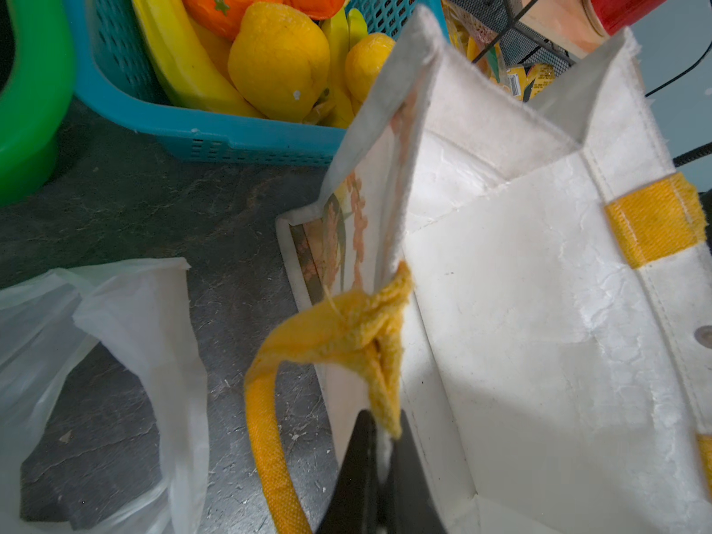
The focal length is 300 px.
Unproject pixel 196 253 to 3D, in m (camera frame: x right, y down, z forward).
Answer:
(-0.121, -0.010, 0.240)

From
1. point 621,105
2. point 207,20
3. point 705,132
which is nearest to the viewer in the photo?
point 621,105

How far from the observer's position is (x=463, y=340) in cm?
26.9

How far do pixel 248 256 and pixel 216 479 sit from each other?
0.493 ft

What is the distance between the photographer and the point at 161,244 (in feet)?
0.76

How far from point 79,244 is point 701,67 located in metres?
0.71

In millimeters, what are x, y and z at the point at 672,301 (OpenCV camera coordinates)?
(172, 18, 148)

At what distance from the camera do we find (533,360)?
0.23 meters

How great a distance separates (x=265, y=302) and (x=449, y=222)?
162 millimetres

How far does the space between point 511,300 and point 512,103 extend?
0.16m

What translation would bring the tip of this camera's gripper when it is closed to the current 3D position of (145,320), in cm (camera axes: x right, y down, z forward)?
(-9.2, -2.8, 3.3)

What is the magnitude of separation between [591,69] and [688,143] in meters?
0.46

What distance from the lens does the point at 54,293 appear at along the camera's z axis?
0.526ft

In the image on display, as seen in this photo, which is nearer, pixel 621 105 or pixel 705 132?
pixel 621 105

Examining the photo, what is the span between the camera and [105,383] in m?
0.20

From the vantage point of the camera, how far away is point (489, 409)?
26.4cm

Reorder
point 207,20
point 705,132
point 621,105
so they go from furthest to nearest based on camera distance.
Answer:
point 705,132
point 207,20
point 621,105

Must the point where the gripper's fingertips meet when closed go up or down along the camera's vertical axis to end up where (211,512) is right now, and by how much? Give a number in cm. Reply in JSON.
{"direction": "down", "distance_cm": 10.7}

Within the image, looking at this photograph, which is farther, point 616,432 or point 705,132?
point 705,132

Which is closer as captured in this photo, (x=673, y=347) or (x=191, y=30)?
(x=673, y=347)

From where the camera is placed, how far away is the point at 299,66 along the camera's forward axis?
0.19 meters

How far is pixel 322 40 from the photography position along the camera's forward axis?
200 mm

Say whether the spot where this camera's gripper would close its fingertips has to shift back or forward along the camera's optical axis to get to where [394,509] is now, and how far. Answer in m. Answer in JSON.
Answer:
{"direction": "back", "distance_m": 0.033}

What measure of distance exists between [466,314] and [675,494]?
0.16m

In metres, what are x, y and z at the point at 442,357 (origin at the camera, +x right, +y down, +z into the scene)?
(0.087, 0.084, 0.293)

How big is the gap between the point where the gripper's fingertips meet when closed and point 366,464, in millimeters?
25

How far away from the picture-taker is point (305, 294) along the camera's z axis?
0.27 metres
